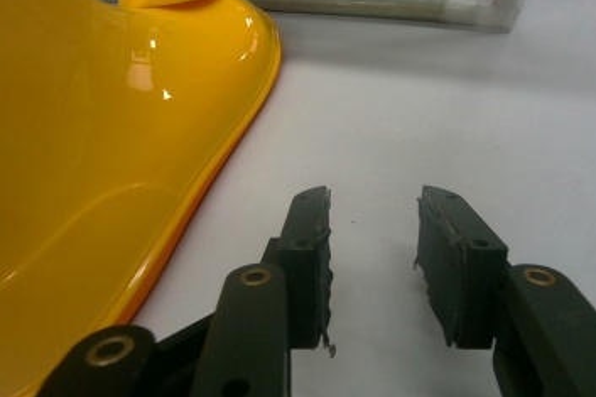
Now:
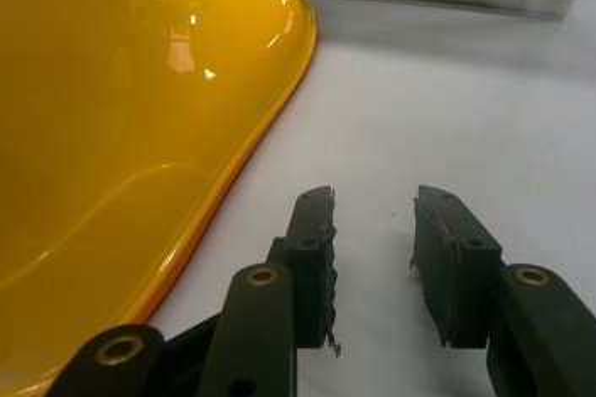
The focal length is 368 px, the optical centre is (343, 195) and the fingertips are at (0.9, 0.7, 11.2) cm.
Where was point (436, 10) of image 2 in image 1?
[394, 27]
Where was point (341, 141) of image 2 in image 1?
[307, 154]
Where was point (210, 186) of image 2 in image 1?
[180, 203]
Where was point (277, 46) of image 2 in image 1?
[242, 66]
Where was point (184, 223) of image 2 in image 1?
[156, 240]
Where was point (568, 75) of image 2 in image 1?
[514, 84]
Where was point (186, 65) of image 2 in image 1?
[147, 86]
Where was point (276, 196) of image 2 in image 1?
[246, 210]
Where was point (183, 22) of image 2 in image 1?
[143, 46]
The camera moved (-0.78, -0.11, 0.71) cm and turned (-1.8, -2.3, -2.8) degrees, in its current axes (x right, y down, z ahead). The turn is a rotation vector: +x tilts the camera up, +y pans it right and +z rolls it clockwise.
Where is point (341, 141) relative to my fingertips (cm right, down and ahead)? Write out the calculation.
In image 1: (307, 154)
Lens distortion: small
Without the rotation = (307, 154) rotated by (1.8, 2.3, 2.8) degrees = (324, 141)
Parallax in x = 324 − 341 = -17 px
Pixels from centre = 324 − 343 = -19 px
Depth = (focal length × move right − pixels from centre × move ahead) ÷ parallax = (368 × (-0.78) − (-19) × 0.71) ÷ (-17) = (-287.04 − (-13.49)) ÷ (-17) = -273.55 ÷ (-17) = 16.1 cm
Right of the camera = (x − centre x) × depth ÷ focal length = (341 − 343) × 16.1 ÷ 368 = -0.1 cm
Down from the camera = (y − centre y) × depth ÷ focal length = (141 − 195) × 16.1 ÷ 368 = -2.4 cm
Offset = (right, down, depth) − fingertips = (-0.1, -2.4, 16.1) − (0.9, 0.7, 11.2) = (-1.0, -3.1, 4.9) cm
Between the fingers? no
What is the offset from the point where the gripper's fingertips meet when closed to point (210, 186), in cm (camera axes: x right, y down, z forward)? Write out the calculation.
In image 1: (180, 203)
Lens distortion: small
Without the rotation = (180, 203) rotated by (1.8, 2.3, 2.8) degrees = (197, 184)
Parallax in x = 197 − 210 = -13 px
Pixels from centre = 197 − 343 = -146 px
Depth = (focal length × move right − pixels from centre × move ahead) ÷ parallax = (368 × (-0.78) − (-146) × 0.71) ÷ (-13) = (-287.04 − (-103.66)) ÷ (-13) = -183.38 ÷ (-13) = 14.1 cm
Right of the camera = (x − centre x) × depth ÷ focal length = (210 − 343) × 14.1 ÷ 368 = -5.1 cm
Down from the camera = (y − centre y) × depth ÷ focal length = (186 − 195) × 14.1 ÷ 368 = -0.3 cm
Offset = (right, down, depth) − fingertips = (-5.1, -0.3, 14.1) − (0.9, 0.7, 11.2) = (-6.0, -1.0, 2.9) cm
Between the fingers? no
